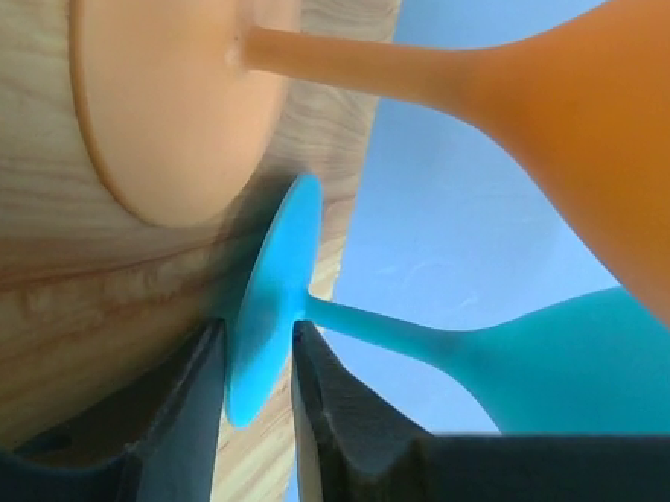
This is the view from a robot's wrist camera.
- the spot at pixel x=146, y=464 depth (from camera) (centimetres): 7
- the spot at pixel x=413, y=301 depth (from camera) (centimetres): 31
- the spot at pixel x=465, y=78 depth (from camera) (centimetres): 9
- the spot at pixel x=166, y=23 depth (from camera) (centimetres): 10
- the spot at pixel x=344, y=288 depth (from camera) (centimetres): 32
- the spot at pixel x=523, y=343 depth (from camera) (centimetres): 14
